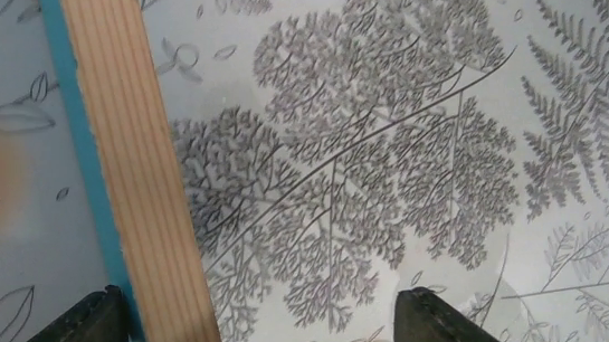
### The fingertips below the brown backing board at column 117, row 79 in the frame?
yes

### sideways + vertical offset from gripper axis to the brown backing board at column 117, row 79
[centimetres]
2.9 to the left, 4.1 up

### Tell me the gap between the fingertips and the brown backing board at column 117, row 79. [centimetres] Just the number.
5.5

